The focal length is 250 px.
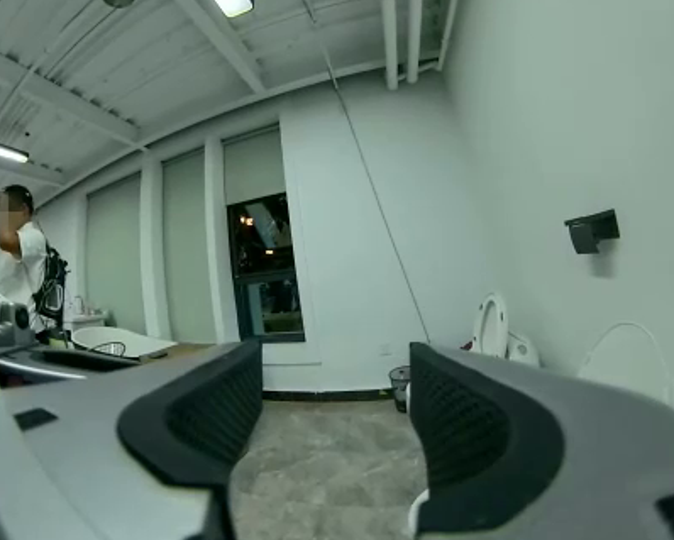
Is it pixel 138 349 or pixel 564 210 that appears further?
pixel 138 349

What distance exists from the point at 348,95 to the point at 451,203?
134.4cm

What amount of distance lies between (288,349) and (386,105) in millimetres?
2325

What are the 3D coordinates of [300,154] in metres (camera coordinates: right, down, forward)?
(-0.326, -1.013, 2.075)

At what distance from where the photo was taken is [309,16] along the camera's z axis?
1.297m

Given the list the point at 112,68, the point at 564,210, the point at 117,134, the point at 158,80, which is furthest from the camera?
the point at 117,134

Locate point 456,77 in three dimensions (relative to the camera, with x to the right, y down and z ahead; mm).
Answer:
(959, -1460, 1511)

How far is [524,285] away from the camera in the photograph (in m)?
1.408

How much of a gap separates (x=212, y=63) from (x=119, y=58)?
2.705ft

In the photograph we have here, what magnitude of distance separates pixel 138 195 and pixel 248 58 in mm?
2320

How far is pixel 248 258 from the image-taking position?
2506mm

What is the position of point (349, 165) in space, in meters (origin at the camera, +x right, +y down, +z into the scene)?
(0.109, -0.870, 1.986)

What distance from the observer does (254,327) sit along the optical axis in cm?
254.5

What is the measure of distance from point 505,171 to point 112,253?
4394 millimetres

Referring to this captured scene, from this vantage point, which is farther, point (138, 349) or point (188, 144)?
point (188, 144)

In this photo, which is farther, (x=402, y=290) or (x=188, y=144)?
(x=188, y=144)

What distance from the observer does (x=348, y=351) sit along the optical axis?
206.0 centimetres

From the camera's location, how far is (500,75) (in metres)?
0.987

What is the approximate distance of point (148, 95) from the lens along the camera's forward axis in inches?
69.56

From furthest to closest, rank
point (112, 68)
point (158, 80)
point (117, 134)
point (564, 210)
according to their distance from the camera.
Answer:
1. point (117, 134)
2. point (158, 80)
3. point (112, 68)
4. point (564, 210)

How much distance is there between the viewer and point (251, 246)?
2490 mm

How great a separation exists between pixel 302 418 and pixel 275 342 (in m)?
0.809

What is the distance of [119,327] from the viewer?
280.3 centimetres
